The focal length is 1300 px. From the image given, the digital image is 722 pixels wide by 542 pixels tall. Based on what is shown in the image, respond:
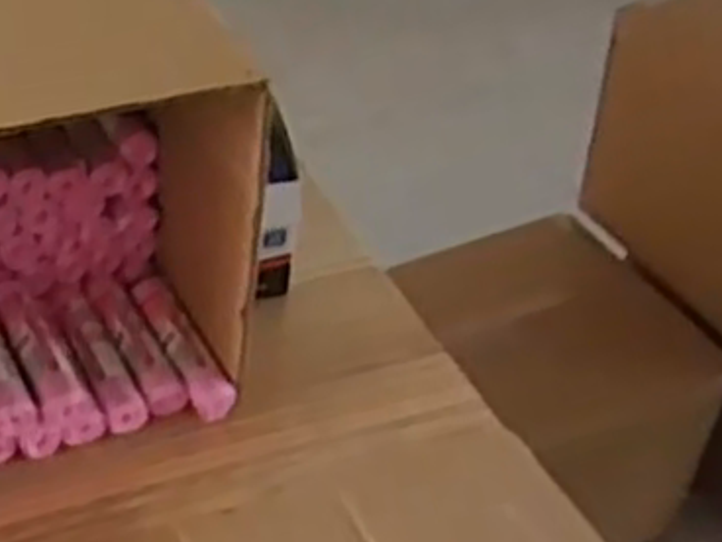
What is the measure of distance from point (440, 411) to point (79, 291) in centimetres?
25.5

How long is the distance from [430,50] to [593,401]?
844 millimetres

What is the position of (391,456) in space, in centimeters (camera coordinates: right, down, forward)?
(1.7, 11.6, 84.1)

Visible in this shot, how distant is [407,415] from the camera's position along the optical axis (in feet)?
2.838

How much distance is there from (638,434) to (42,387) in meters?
0.749

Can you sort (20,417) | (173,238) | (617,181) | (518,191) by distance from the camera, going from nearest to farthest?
(20,417)
(173,238)
(617,181)
(518,191)

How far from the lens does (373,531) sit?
0.801 m

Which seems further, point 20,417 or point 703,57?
point 703,57

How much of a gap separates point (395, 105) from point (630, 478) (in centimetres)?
73.2

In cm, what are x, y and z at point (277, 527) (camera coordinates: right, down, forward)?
(-5.1, 15.5, 79.9)

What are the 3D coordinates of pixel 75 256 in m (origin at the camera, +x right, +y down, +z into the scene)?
(-0.195, -0.010, 0.880)

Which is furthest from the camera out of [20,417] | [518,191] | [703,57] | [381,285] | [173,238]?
[518,191]

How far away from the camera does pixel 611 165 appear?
141.4 cm

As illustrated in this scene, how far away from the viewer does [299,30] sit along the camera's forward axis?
7.076ft

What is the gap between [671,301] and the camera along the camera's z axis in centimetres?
132.9

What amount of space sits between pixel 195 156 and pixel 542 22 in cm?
137.2

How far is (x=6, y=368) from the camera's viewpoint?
795 millimetres

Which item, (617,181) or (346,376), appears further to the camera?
(617,181)

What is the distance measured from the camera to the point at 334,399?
875 millimetres

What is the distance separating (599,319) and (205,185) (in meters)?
0.636

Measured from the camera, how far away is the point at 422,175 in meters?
1.793

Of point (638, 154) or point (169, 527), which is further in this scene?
point (638, 154)

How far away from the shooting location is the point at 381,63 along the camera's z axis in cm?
205.1
